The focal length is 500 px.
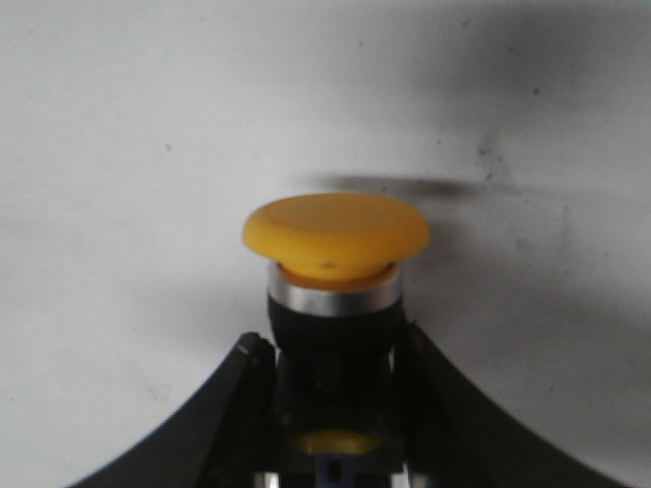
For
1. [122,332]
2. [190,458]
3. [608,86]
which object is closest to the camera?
[190,458]

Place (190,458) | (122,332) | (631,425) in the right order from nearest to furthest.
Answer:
(190,458) → (631,425) → (122,332)

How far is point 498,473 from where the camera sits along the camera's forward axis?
6.2 cm

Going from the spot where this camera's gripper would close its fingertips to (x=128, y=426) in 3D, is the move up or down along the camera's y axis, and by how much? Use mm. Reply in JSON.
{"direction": "down", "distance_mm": 38}

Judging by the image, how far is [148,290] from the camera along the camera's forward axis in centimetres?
16.3

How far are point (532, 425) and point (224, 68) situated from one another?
133 mm

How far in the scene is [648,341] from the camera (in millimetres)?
132

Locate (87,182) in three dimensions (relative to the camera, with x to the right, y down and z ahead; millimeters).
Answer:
(-73, -16, 157)

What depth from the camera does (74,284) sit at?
6.66 inches

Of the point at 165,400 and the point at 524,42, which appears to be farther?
the point at 165,400

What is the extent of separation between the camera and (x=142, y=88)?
14.4 cm

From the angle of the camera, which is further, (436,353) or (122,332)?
(122,332)

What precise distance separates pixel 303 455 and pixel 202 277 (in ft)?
0.243

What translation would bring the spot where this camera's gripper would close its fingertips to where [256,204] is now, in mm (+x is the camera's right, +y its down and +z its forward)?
(-22, -40, 30)

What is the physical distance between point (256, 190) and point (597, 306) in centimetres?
9.7

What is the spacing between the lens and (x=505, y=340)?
141 millimetres

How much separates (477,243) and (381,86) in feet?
0.159

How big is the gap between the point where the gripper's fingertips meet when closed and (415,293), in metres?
0.038

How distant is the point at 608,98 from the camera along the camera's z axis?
11.8cm

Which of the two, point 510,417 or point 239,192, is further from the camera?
point 239,192

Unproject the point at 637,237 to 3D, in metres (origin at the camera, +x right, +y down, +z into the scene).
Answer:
(0.078, 0.001, 0.125)

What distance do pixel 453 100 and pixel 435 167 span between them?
17mm

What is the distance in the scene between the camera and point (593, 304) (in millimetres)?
132

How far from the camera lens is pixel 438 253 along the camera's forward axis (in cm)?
13.8

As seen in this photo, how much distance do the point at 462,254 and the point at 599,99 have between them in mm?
49

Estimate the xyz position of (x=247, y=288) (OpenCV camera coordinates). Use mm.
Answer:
(-23, 17, 155)

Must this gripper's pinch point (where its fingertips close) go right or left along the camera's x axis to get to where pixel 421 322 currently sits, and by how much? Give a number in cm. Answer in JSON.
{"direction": "right", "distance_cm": 2.6}
